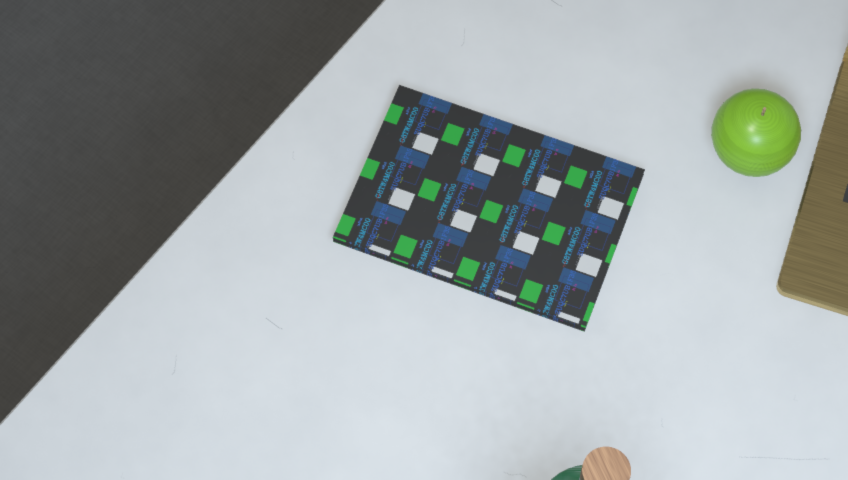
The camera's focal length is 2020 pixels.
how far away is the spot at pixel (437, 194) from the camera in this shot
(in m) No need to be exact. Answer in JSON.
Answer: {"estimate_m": 1.6}
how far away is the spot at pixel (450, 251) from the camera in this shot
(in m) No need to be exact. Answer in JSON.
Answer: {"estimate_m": 1.6}
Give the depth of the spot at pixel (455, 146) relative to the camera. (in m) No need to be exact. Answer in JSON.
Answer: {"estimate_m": 1.6}
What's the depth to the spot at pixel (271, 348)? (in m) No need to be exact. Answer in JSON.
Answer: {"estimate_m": 1.6}
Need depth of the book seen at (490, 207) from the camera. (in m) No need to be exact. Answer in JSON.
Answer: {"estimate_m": 1.6}
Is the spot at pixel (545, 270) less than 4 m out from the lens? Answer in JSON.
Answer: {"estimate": true}
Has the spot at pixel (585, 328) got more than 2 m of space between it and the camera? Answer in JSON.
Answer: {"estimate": false}
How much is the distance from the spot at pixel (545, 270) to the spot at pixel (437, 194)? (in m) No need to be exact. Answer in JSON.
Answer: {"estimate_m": 0.1}
